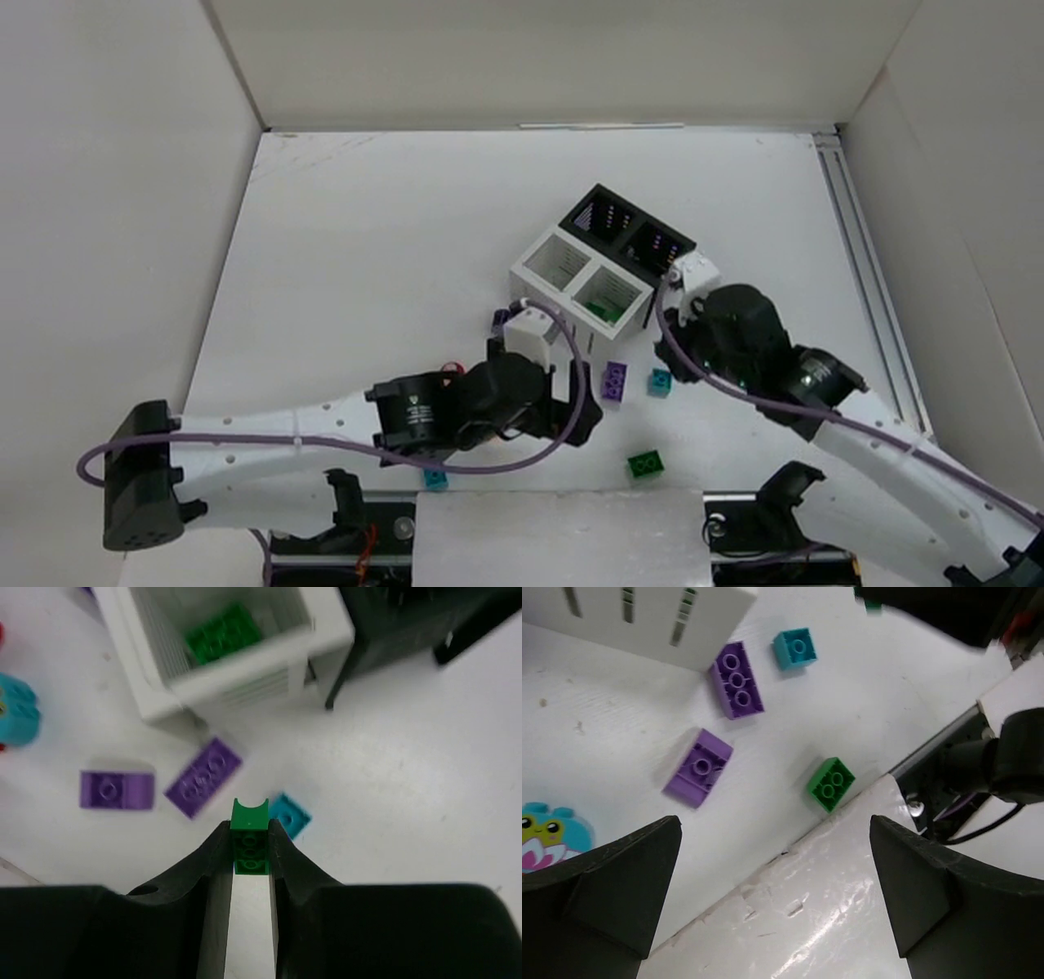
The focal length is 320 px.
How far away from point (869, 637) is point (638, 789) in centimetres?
29.7

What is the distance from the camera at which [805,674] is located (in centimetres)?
32.8

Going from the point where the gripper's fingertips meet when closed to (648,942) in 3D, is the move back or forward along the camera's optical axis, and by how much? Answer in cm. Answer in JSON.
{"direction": "back", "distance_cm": 3.2}

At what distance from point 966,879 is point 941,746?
37.5 cm

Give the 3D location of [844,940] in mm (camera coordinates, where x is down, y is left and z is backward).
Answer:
(163, -63, -338)

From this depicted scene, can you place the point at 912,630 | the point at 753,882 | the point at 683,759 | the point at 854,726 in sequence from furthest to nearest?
the point at 912,630
the point at 854,726
the point at 753,882
the point at 683,759

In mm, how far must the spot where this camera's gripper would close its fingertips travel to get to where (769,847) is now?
163

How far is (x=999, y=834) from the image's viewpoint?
1.510 ft

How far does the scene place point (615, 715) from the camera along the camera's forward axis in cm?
25.1

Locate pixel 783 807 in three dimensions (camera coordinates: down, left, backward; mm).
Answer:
(20, 2, -314)

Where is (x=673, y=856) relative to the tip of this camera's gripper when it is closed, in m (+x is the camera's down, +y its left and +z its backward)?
(0.015, 0.045, 0.006)

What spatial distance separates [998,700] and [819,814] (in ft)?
1.153

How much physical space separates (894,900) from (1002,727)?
0.918ft

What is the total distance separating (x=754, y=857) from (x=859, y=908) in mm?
137

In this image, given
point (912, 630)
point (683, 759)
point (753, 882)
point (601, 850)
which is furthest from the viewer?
point (912, 630)

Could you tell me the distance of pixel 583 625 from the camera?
220 millimetres

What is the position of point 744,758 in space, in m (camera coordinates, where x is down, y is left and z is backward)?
(-0.027, 0.038, -0.297)

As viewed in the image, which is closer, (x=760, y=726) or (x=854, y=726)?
(x=760, y=726)

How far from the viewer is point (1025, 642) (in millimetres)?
154

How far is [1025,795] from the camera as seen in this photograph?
0.969 ft

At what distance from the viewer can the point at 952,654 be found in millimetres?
428

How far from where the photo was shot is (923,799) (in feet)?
1.278

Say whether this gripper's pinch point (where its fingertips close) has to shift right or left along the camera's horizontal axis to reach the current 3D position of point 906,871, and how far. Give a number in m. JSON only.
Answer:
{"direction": "right", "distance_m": 0.046}

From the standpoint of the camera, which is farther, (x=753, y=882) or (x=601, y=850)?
(x=753, y=882)

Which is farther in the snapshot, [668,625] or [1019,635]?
[668,625]

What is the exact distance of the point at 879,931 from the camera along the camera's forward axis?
14.13 inches

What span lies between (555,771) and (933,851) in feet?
0.842
